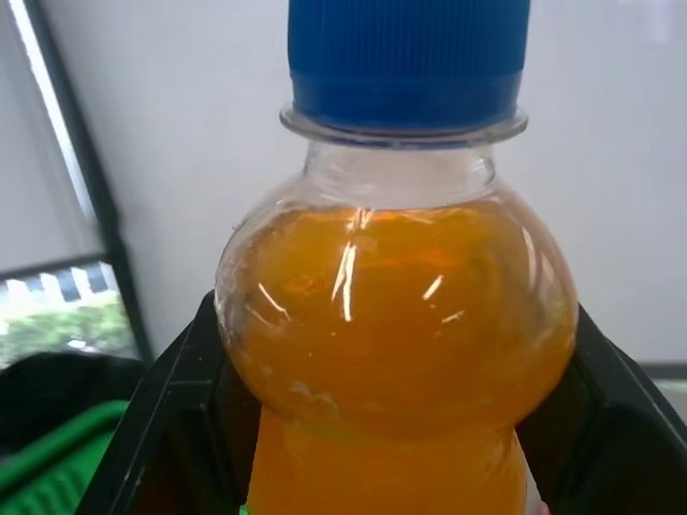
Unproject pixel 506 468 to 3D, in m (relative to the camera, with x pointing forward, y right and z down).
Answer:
(0.078, 0.030, 0.039)

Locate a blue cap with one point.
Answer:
[408,67]

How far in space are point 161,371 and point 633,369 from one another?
74 millimetres

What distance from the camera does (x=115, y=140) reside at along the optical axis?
0.710m

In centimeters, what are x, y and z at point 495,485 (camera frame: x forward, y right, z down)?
(7.9, 2.9, 4.3)

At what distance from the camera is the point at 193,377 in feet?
0.208

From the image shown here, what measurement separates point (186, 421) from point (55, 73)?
806 millimetres

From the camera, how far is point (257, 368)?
0.065m

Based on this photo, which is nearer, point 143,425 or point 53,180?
point 143,425

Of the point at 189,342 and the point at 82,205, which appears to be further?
the point at 82,205

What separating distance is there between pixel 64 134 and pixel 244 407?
2.560 feet

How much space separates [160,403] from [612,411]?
0.065 meters

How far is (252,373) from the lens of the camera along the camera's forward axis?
0.066m

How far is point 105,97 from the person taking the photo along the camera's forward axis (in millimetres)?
693

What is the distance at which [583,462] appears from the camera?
66 millimetres

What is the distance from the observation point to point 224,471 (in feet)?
0.220

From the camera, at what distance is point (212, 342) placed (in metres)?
0.068
